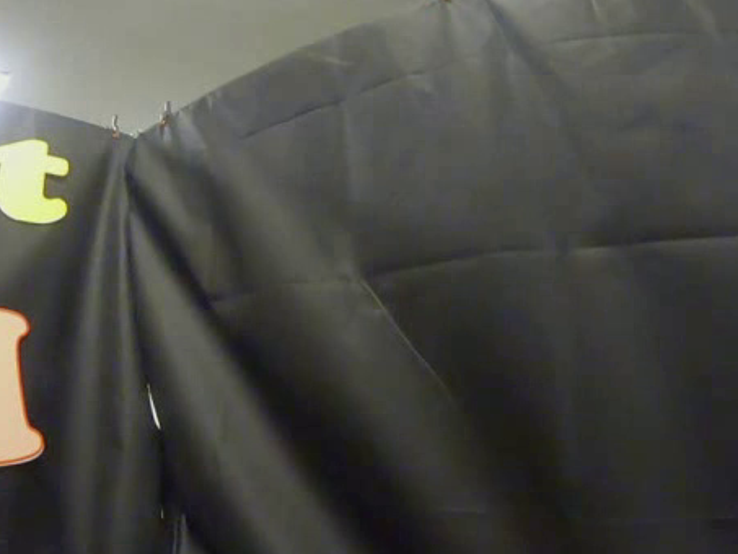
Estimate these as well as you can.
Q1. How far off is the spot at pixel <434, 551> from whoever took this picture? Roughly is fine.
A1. The depth is 57 centimeters.

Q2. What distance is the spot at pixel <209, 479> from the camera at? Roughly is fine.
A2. 74 centimeters, roughly.

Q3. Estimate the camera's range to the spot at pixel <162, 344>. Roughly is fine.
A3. It's roughly 88 centimeters from the lens.

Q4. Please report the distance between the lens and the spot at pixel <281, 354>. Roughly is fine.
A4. Roughly 76 centimeters from the viewpoint.

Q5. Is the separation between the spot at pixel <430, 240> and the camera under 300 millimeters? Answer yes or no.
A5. no

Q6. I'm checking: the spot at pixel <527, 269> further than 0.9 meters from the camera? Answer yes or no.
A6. no

